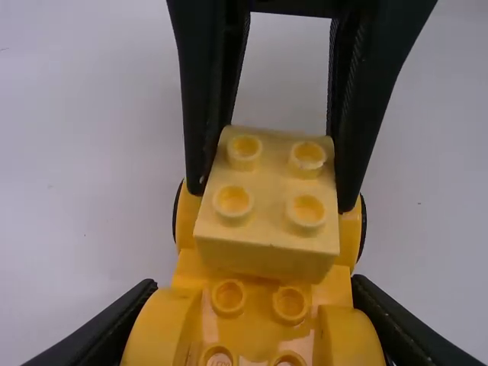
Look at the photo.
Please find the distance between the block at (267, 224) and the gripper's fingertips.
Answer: 1.5 in
